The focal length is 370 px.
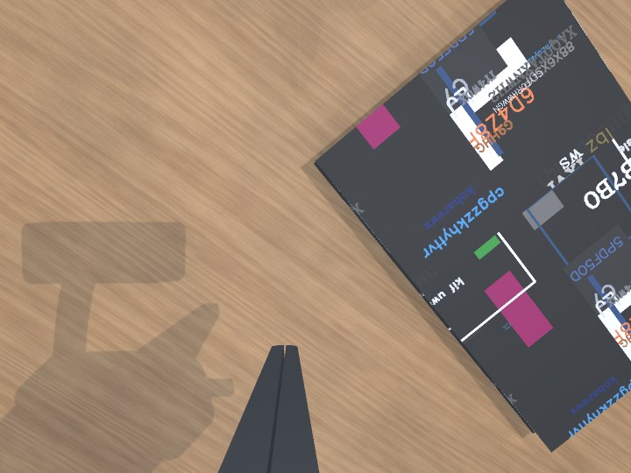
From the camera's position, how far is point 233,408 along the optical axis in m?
0.213

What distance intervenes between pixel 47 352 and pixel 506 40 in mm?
292

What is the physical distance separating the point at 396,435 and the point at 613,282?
14.9 centimetres

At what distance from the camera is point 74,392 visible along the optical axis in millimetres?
206

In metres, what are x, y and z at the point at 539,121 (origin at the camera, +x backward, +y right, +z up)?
(-0.186, 0.114, 0.058)

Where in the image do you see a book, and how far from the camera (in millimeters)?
[511,208], 190 millimeters

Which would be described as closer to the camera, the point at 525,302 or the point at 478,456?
the point at 525,302

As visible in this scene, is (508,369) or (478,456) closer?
(508,369)

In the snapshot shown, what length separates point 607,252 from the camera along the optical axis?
0.196 m

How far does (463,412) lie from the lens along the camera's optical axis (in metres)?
0.221

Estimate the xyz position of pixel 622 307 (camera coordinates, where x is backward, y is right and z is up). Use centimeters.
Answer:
(-20.0, 16.8, -3.9)

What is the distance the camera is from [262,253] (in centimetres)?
20.3

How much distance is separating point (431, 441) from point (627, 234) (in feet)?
0.525

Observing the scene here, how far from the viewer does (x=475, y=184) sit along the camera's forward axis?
188mm

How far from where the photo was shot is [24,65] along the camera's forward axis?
0.607 feet

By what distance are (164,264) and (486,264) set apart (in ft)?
0.569

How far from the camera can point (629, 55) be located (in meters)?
0.202
